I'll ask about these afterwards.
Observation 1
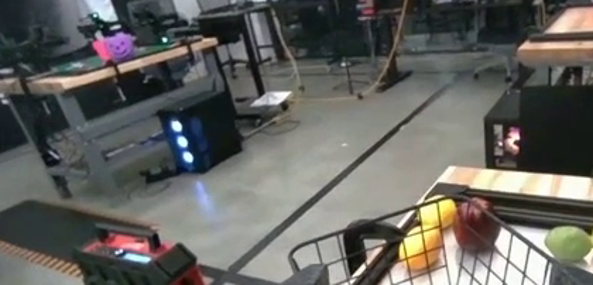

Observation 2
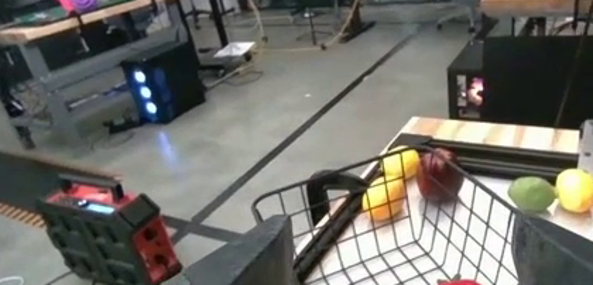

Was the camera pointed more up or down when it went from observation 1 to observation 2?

Down

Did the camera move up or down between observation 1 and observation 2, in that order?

Down

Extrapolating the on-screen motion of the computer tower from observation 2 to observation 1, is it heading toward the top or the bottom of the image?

The bottom

